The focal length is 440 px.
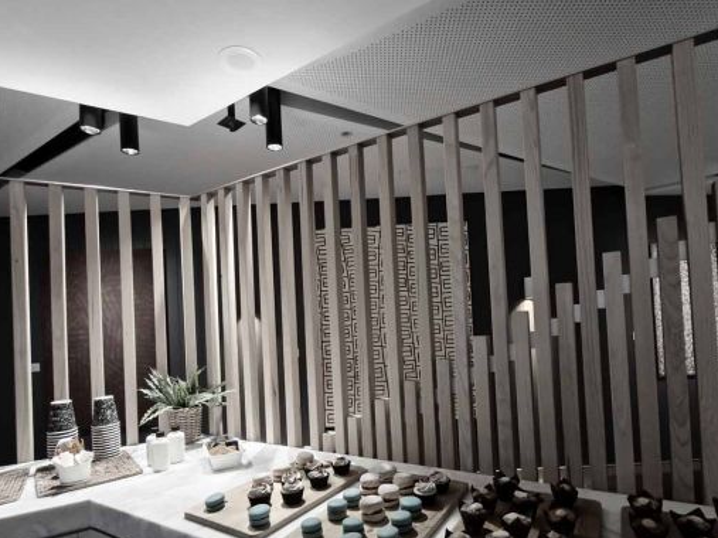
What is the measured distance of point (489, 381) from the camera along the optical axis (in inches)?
56.1

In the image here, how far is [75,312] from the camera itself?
12.5ft

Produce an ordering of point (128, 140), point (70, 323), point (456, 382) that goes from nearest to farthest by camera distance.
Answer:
point (456, 382)
point (128, 140)
point (70, 323)

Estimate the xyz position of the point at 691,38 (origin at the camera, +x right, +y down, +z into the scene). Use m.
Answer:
(0.91, -0.62, 1.20)

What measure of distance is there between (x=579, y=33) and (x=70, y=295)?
13.5 ft

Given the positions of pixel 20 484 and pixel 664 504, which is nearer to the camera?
pixel 664 504

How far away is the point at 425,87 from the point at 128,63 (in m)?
1.18

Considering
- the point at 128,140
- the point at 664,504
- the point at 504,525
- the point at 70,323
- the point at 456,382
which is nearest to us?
the point at 504,525

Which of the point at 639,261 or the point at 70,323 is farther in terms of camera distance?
the point at 70,323

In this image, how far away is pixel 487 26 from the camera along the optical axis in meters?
1.63

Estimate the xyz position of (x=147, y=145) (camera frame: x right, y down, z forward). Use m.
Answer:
(-1.18, -0.68, 2.66)

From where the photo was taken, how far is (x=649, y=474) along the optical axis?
3.76ft

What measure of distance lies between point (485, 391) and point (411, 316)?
6.93 feet

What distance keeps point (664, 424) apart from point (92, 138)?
4.53m

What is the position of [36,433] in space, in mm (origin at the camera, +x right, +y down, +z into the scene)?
(-2822, 1472, 3921)

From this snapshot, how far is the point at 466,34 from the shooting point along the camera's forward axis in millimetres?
1678

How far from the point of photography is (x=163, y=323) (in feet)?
7.16

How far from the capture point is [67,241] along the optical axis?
3951mm

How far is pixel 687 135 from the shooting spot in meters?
1.17

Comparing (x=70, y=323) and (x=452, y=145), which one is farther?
(x=70, y=323)

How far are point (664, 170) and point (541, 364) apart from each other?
8.98ft

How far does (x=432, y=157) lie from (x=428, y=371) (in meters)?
1.89

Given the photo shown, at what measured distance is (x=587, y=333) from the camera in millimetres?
1267
